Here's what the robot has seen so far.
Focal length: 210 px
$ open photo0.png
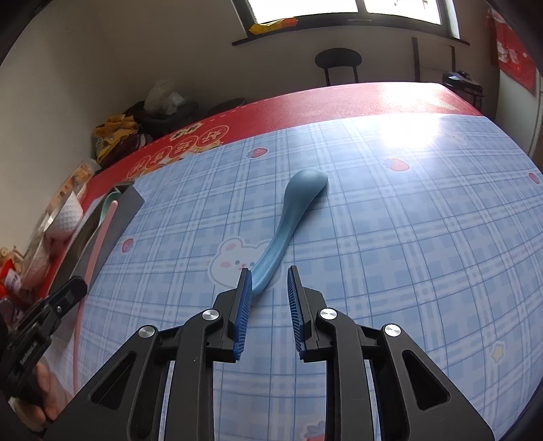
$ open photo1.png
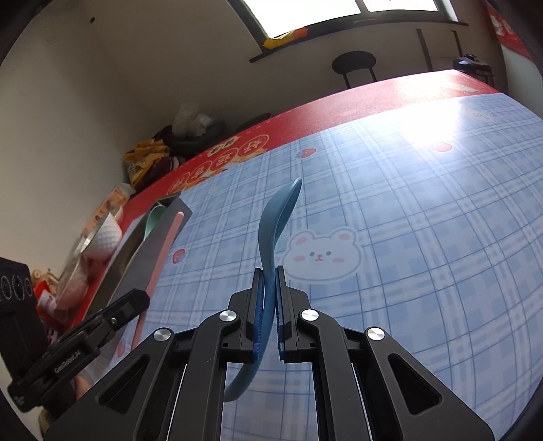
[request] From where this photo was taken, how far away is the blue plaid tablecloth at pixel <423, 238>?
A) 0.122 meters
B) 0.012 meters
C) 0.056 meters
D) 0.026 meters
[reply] A) 0.122 meters
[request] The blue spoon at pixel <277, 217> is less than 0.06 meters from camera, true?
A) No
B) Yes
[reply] A) No
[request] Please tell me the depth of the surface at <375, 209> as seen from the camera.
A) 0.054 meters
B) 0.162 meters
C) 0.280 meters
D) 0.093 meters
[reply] B) 0.162 meters
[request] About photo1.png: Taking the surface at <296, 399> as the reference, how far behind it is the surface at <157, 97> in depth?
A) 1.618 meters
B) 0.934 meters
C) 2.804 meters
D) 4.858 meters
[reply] B) 0.934 meters
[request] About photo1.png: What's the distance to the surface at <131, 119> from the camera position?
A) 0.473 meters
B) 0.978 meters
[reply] B) 0.978 meters
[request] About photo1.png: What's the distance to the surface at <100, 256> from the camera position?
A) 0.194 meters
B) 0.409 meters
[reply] B) 0.409 meters
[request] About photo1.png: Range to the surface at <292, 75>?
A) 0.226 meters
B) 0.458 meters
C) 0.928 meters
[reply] C) 0.928 meters
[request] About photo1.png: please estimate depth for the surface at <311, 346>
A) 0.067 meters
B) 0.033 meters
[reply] A) 0.067 meters
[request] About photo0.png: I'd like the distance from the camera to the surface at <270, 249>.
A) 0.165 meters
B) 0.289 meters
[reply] A) 0.165 meters
